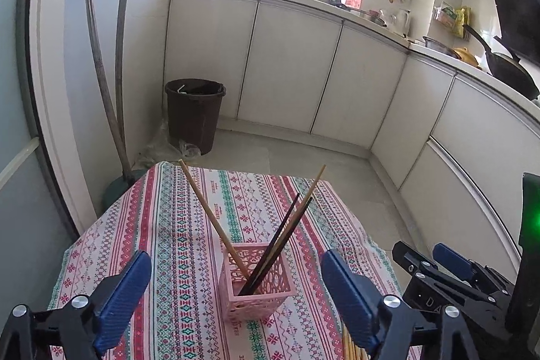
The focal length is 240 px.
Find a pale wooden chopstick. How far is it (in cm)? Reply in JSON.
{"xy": [242, 268], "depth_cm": 28.6}
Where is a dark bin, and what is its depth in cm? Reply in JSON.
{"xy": [193, 107], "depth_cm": 86.1}
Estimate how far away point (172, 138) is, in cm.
96.4
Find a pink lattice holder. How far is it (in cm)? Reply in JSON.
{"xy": [253, 308], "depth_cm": 26.6}
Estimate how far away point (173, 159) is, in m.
0.917
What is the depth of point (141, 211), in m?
0.420
